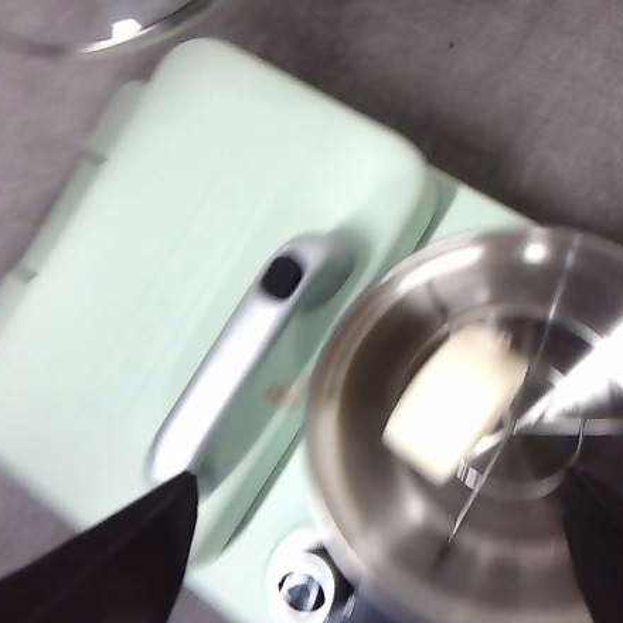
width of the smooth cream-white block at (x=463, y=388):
3.7 cm
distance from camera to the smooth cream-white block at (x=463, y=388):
24.6 cm
